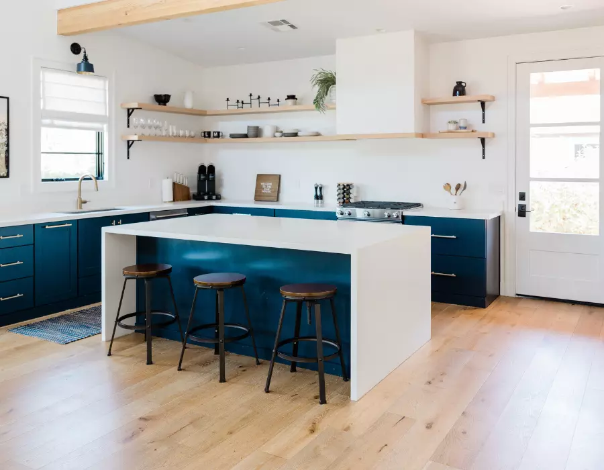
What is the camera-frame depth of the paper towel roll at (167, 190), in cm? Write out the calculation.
Edges: (167, 178), (167, 202)
True span parallel to the image plane ≈ 27.6 cm
Span in pixels = 202 − 178 = 24 px
Focal length ≈ 590 px
Distance from the camera = focal length × true span ÷ span in pixels = 590 × 27.6 ÷ 24 = 678.5 cm
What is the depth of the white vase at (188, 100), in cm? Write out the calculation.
Edges: (188, 90), (188, 108)
True span parallel to the image plane ≈ 20.8 cm
Span in pixels = 108 − 90 = 18 px
Distance from the camera = focal length × true span ÷ span in pixels = 590 × 20.8 ÷ 18 = 681.8 cm
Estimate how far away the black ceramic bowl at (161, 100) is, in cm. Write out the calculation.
Edges: (153, 96), (171, 96)
True span parallel to the image plane ≈ 19.8 cm
Span in pixels = 171 − 153 = 18 px
Distance from the camera = focal length × true span ÷ span in pixels = 590 × 19.8 ÷ 18 = 649.0 cm
